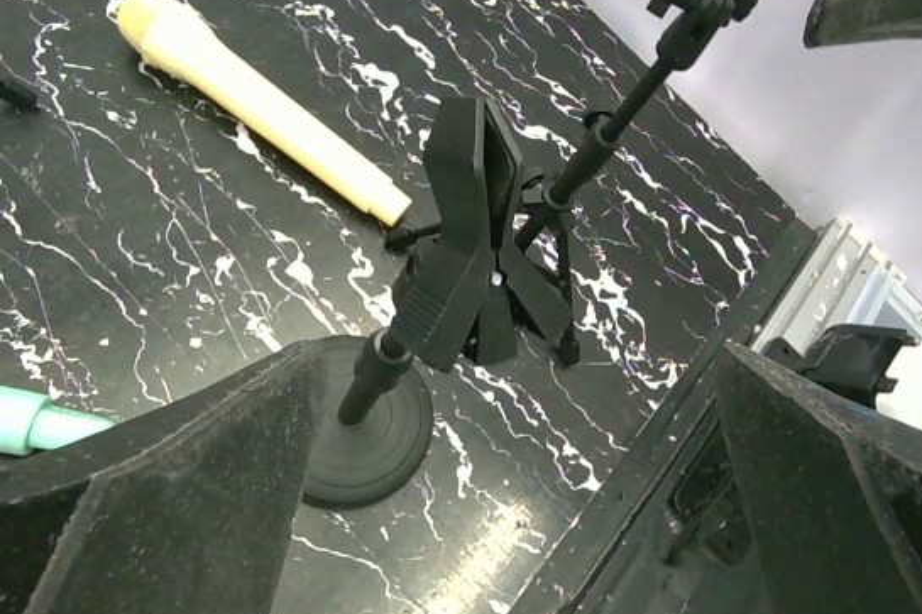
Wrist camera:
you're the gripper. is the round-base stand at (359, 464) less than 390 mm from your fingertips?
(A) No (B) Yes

(B) Yes

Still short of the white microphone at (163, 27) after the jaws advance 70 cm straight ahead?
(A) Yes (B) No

(B) No

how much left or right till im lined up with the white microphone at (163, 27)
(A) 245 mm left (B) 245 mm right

(A) 245 mm left

